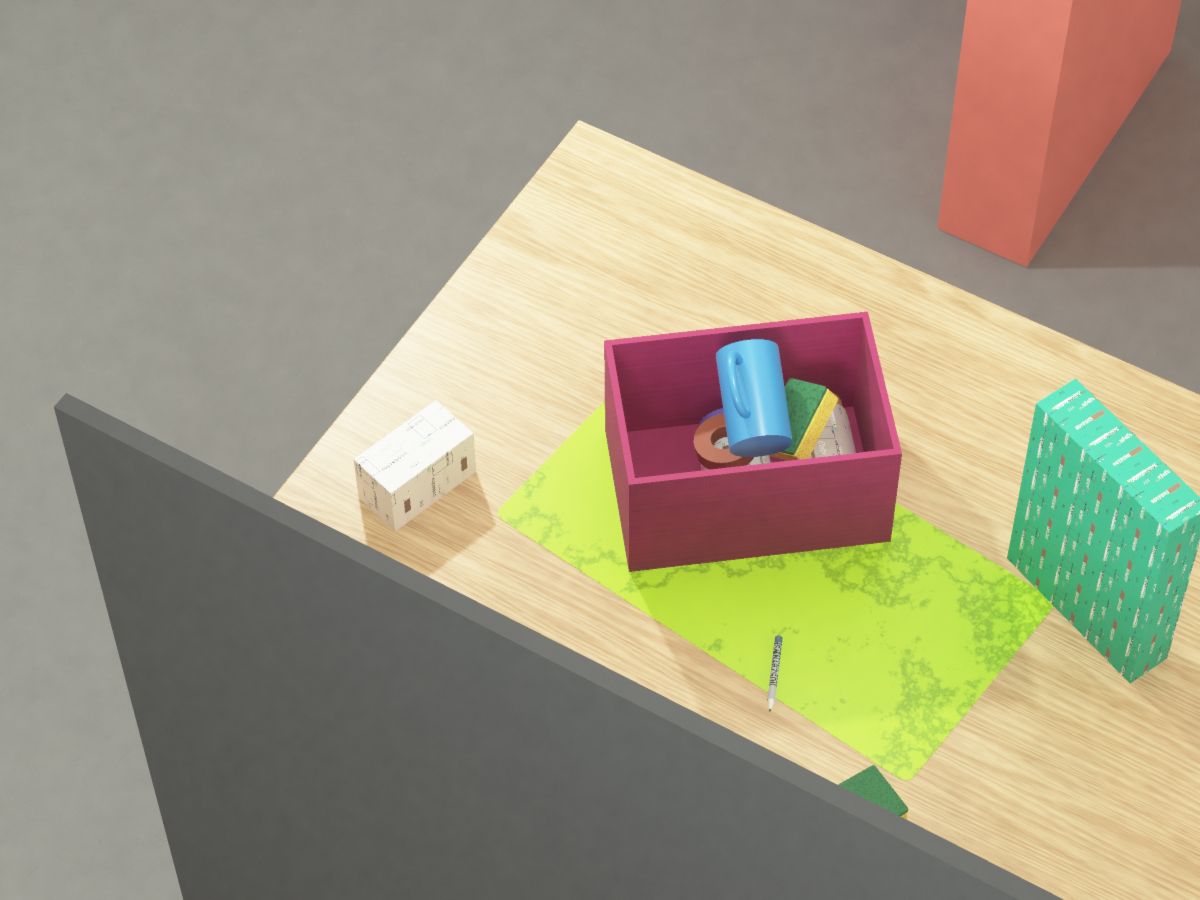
Q: How far apart, point to point, are the pen seen at (x=774, y=671) and the box seen at (x=1104, y=530)? A rough figure will do.
A: Approximately 0.4 m.
Q: Any idea how far the point at (x=330, y=649) is from the point at (x=763, y=455)? A rough figure will do.
A: Approximately 0.6 m.
Q: What's the distance from my viewpoint to the box seen at (x=1104, y=530)? A rough figure will do.
A: Approximately 3.1 m.
Q: Give me the direct distance from the mug seen at (x=753, y=398) to the point at (x=862, y=772). A rough figure will do.
A: Approximately 0.4 m.
Q: Depth estimate for the pen seen at (x=774, y=671), please. A rough figure will do.
A: Approximately 3.2 m.
Q: Of the mug seen at (x=753, y=398) and the point at (x=730, y=14), which lies nearer to the camera?
A: The mug seen at (x=753, y=398).
Q: What's the distance to the point at (x=330, y=649) from the camera position? A rough figure will do.
A: Approximately 2.9 m.
